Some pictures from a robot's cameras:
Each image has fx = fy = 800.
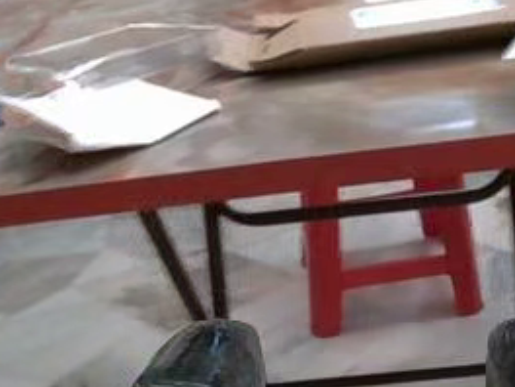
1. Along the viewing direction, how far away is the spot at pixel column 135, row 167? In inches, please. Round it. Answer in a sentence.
Its depth is about 17 in.
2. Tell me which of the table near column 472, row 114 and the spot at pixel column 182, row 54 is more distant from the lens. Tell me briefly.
The spot at pixel column 182, row 54, I'd say.
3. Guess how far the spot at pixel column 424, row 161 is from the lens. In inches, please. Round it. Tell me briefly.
Roughly 15 in.
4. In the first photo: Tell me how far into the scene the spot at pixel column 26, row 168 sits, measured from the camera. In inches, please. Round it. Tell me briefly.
18 in, roughly.
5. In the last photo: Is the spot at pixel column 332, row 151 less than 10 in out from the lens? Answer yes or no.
No.
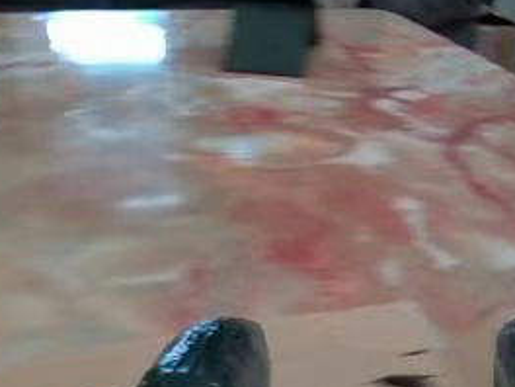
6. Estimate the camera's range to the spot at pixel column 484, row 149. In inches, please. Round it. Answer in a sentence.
I'd estimate 20 in.
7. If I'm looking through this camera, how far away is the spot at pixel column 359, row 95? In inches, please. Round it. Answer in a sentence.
That's 24 in.
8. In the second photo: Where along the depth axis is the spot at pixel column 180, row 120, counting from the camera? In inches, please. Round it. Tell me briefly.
21 in, roughly.
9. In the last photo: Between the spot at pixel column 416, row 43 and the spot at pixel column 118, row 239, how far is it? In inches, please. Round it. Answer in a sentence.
The distance is about 19 in.
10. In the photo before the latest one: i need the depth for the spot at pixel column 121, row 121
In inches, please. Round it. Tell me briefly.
About 18 in from the camera.
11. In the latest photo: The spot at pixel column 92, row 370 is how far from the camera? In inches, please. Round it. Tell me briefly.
11 in, roughly.
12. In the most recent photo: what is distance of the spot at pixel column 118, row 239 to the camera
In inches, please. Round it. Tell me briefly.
Approximately 15 in.
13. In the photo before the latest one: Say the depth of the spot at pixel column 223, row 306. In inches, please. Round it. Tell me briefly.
Roughly 37 in from the viewpoint.
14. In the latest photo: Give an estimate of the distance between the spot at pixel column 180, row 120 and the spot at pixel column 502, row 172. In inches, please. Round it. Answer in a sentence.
I'd say 8 in.
